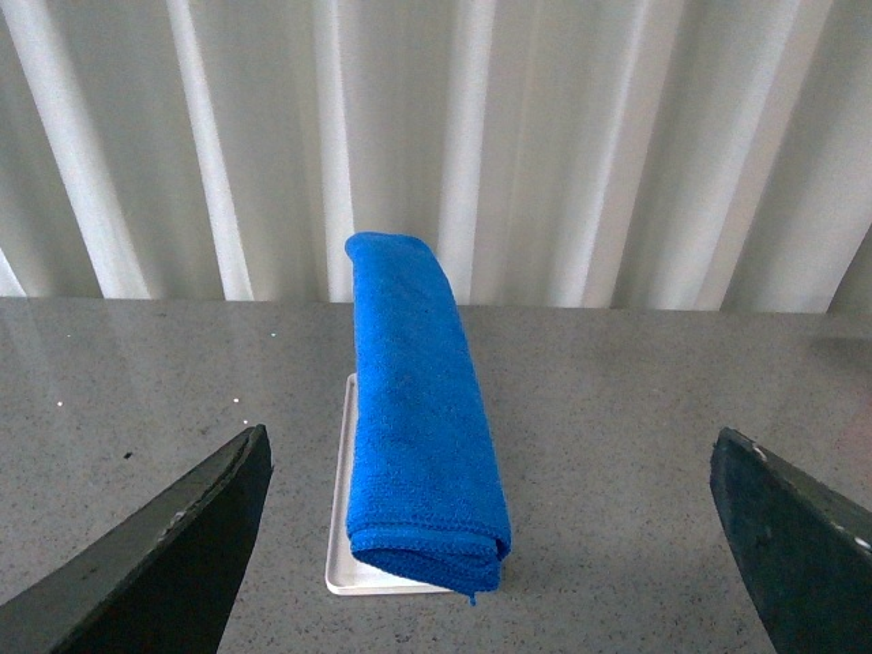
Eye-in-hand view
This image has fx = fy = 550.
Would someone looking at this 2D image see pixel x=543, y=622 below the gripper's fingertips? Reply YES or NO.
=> YES.
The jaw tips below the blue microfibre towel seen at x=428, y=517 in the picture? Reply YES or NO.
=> NO.
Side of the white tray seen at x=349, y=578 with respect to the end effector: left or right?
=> Left for the white tray.
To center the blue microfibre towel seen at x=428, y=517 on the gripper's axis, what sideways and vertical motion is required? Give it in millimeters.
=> Move 12 mm left and 149 mm down.
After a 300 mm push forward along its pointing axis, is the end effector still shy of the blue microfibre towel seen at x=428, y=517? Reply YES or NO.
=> NO
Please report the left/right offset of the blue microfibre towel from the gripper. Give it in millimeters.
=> Maybe 12 mm left.
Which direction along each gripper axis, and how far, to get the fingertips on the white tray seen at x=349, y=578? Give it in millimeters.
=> Move 68 mm left, 264 mm down and 164 mm forward.
